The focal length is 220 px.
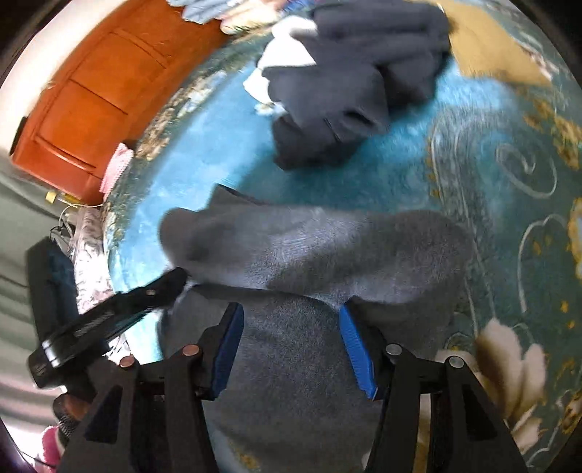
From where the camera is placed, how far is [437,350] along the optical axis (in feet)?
0.336

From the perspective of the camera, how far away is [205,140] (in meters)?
0.363

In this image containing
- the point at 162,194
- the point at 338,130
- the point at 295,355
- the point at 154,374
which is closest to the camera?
the point at 154,374

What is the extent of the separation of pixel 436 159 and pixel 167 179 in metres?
0.454

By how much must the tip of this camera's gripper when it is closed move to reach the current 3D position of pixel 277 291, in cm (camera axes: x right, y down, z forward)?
(-0.9, -0.9, 0.6)

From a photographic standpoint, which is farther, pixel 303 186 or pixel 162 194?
pixel 162 194

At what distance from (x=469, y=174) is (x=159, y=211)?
45.9cm

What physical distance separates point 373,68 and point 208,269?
21.8 cm

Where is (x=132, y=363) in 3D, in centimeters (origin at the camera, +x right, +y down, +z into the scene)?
(-6.0, 4.4, 6.0)

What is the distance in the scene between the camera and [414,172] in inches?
6.22

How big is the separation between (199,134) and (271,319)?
41.4 cm

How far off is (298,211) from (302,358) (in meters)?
0.087

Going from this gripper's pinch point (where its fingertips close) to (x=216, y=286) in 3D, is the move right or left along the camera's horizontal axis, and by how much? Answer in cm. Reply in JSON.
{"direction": "left", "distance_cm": 5.6}

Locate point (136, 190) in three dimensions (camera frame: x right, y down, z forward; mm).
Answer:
(-418, -158, 488)

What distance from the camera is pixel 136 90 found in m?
0.574

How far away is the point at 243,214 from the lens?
5.83 inches

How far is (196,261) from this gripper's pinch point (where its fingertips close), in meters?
0.083

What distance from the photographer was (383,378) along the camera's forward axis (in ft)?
0.205

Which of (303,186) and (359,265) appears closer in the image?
(359,265)

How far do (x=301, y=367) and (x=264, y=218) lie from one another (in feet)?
0.308

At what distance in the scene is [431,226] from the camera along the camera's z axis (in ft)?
0.305

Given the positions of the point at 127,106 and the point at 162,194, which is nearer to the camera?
the point at 162,194

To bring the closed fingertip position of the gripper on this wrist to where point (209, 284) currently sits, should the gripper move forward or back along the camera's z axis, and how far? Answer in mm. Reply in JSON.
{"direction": "forward", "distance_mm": 33}

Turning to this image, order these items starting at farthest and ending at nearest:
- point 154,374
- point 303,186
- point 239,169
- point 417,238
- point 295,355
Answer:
1. point 239,169
2. point 303,186
3. point 295,355
4. point 417,238
5. point 154,374

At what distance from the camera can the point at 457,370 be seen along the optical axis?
0.053 meters

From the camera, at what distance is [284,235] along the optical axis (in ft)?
0.417

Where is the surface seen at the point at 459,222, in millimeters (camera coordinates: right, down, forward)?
(127, -19, 130)
